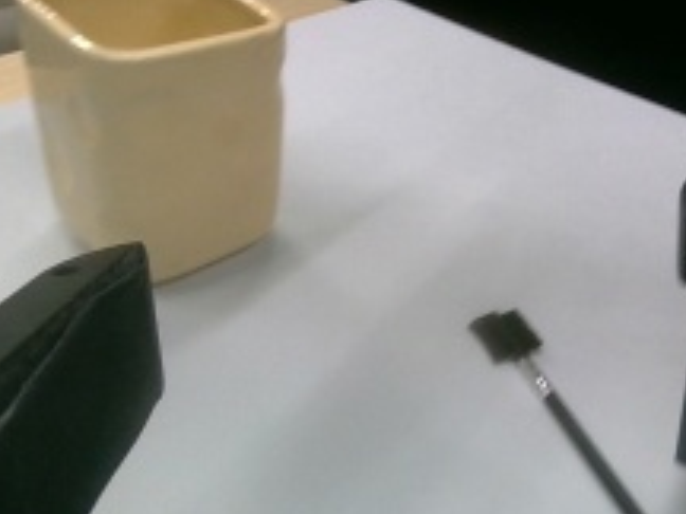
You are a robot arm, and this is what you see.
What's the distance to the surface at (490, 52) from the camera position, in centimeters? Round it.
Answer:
55 cm.
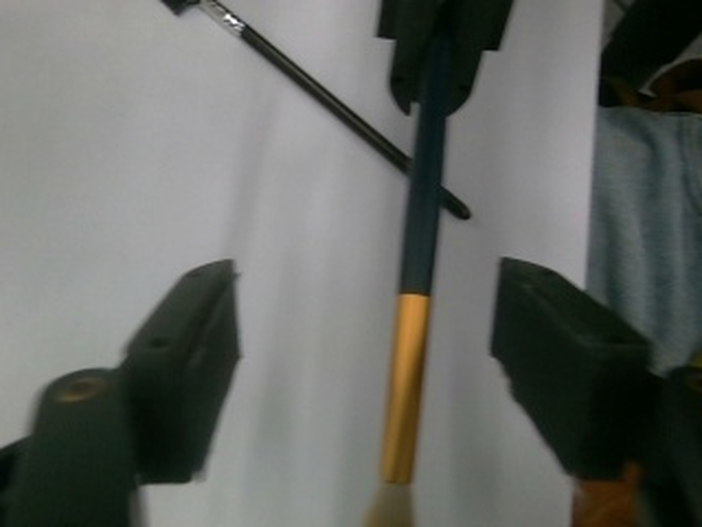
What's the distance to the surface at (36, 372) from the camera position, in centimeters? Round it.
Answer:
15 cm.
